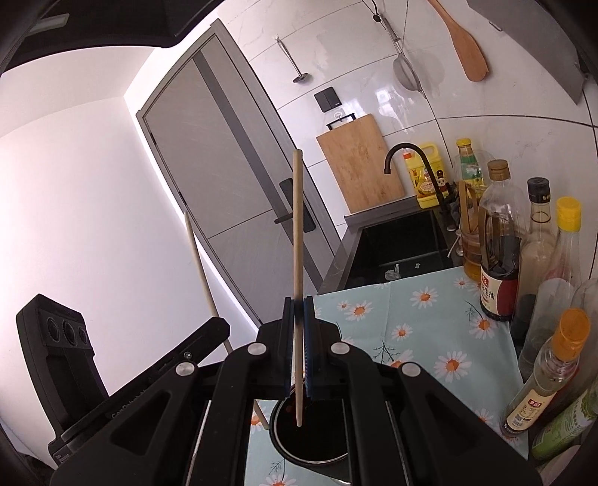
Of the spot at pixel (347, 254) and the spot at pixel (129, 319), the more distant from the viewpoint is the spot at pixel (129, 319).
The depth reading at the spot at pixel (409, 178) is 82 centimetres.
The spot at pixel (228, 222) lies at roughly 133 centimetres from the camera.
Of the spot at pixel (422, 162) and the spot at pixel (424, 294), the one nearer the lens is the spot at pixel (424, 294).
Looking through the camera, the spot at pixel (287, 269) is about 134 centimetres away.
